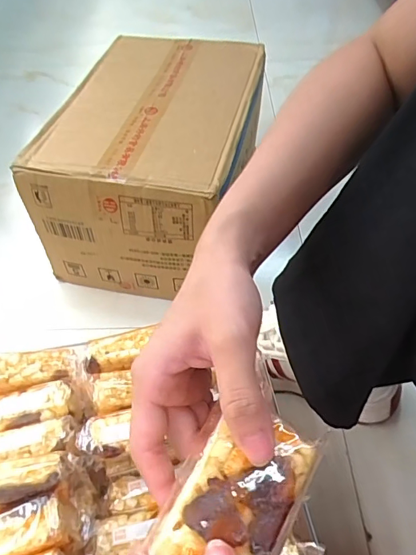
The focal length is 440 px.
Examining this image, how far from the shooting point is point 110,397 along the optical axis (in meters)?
0.377

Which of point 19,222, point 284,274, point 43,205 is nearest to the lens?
point 284,274

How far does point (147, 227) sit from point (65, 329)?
200 mm

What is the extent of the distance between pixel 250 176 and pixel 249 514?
0.178 m

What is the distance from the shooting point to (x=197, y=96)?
24.43 inches

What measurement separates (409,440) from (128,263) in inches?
15.83

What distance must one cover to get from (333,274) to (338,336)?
0.043 m

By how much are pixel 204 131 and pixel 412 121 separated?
36.2cm

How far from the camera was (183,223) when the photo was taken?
513mm

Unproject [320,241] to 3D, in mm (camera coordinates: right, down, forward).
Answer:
(80, -26, 318)

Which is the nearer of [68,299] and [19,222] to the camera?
[68,299]

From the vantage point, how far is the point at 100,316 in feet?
2.015

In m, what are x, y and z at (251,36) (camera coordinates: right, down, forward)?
(0.124, -0.689, 1.280)

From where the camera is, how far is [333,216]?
0.306 m

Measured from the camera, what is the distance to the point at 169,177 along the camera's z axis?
1.656 feet

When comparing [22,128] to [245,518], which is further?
[22,128]

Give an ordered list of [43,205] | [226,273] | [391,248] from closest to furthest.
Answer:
[226,273]
[391,248]
[43,205]

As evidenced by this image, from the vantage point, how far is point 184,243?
0.530 m

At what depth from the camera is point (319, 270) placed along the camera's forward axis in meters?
0.315

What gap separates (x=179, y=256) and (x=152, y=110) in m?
0.213

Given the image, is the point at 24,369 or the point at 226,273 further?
the point at 24,369

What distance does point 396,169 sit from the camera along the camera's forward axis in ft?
0.820

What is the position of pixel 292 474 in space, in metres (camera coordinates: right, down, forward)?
(0.038, 0.089, 0.199)
